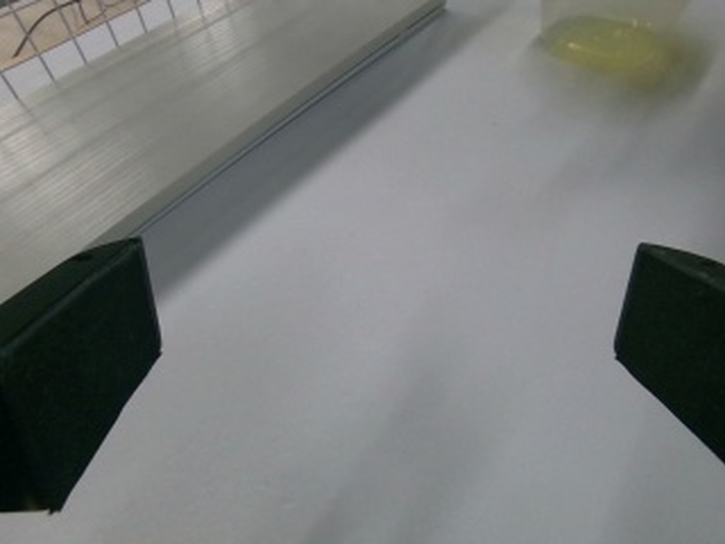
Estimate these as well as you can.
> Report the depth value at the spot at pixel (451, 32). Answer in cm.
35.4 cm
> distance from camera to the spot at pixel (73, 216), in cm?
23.3 cm
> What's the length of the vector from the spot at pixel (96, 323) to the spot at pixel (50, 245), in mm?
180 mm
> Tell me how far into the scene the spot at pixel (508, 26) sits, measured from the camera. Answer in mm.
356 mm
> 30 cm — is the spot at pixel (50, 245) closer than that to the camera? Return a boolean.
true
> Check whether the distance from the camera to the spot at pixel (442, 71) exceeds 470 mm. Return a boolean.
false
